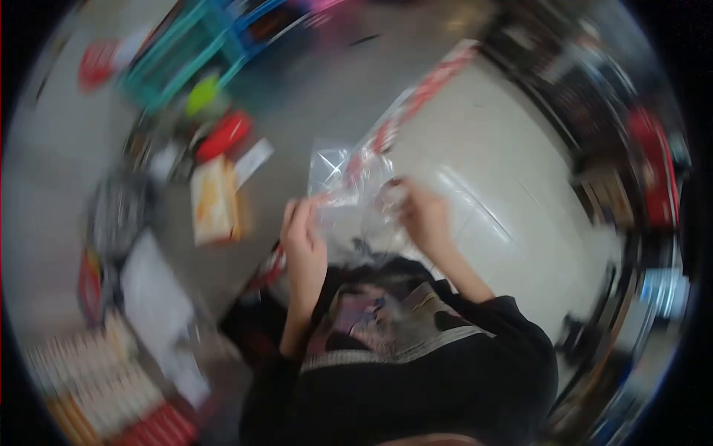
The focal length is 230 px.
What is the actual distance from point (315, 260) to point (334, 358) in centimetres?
11.9

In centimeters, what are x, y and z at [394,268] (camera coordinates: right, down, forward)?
(9.5, 8.9, 45.9)

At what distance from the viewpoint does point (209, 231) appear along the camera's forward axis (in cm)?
46.1

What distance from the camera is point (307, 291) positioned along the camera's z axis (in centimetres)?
28.0

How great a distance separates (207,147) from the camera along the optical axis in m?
0.498

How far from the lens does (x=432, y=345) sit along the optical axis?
0.202 m

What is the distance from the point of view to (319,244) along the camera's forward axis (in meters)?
0.283

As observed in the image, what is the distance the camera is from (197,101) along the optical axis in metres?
0.458

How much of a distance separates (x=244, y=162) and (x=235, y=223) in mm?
160

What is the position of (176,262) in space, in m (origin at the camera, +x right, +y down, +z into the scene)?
(-0.485, 0.105, 0.510)

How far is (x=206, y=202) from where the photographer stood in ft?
1.509

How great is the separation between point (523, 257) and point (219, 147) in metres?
1.632

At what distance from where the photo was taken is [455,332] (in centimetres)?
20.4

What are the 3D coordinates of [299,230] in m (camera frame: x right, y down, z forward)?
(-0.058, 0.007, 0.271)

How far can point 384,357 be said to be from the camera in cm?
20.9
